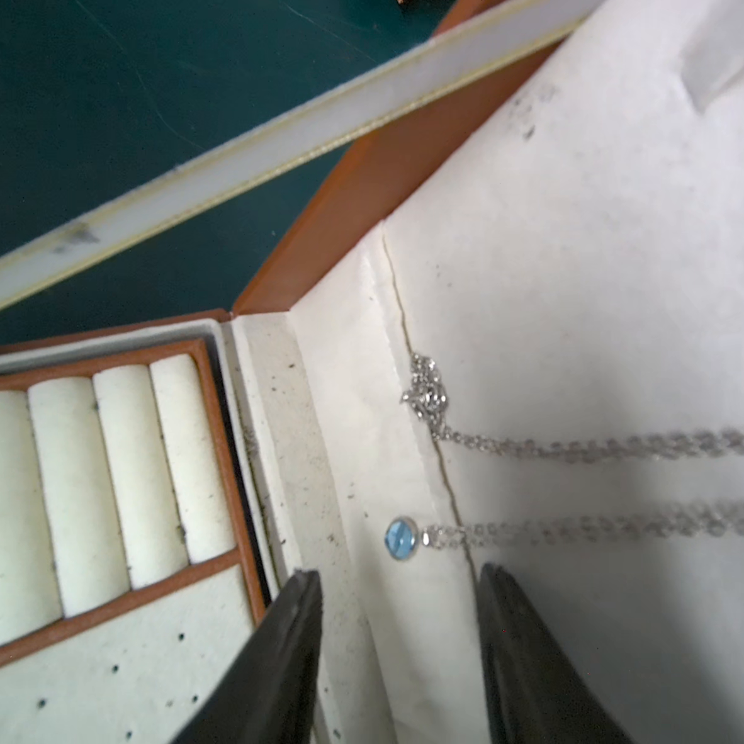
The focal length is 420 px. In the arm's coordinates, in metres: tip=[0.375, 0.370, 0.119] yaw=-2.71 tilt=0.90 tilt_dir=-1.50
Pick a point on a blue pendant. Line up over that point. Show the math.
Blue pendant: at (400, 537)
Spot straight below the gripper: (338, 576)
Gap right in the picture ≈ 0.008 m
Gap up in the picture ≈ 0.012 m
Picture right, in the arm's axes = (cos(yaw), sin(yaw)) = (cos(-2.71), sin(-2.71)) = (-0.908, -0.418)
Picture up, in the arm's axes = (-sin(yaw), cos(yaw)) = (0.418, -0.908)
Move = gap right × picture right + gap up × picture up = 0.008 × (-0.908, -0.418) + 0.012 × (0.418, -0.908) = (-0.002, -0.014) m
New position = tip + move = (0.375, 0.370) + (-0.002, -0.014) = (0.373, 0.356) m
Distance to move = √((-0.002)² + (-0.014)²) = 0.014 m
Lined up before the move (within 0.02 m)? 0.014 < 0.02, so yes
